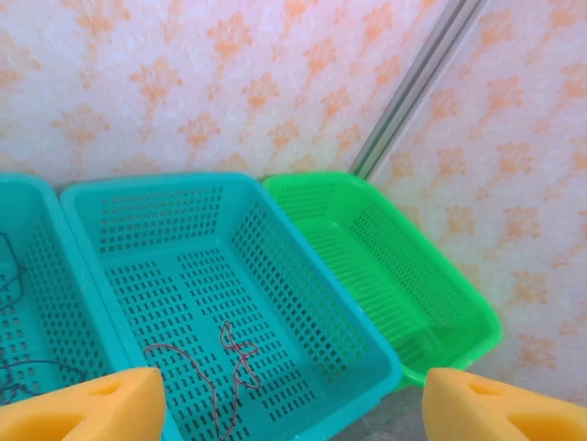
Prompt: How far apart, point to point, are point (464,247) and point (348,277)?
a: 7.5 inches b: 3.7 inches
Response: a

Prompt: How far apart, point to point, are point (94,305) and point (218,33)?
a: 23.8 inches b: 46.2 inches c: 12.2 inches
Response: c

Prompt: How far apart, point to point, are point (395,341) and point (294,409)?
a: 8.7 inches b: 2.4 inches c: 16.7 inches d: 4.6 inches
Response: a

Prompt: Quick one: depth of point (464,247)?
a: 26.7 inches b: 8.4 inches c: 18.1 inches d: 12.3 inches
Response: a

Prompt: Point (348,277) — depth?
a: 13.3 inches b: 57.6 inches c: 119.8 inches d: 27.7 inches
Response: d

Prompt: Is point (395,341) farther from the camera than point (218,33), or is it the other way around?
a: point (395,341) b: point (218,33)
Response: a

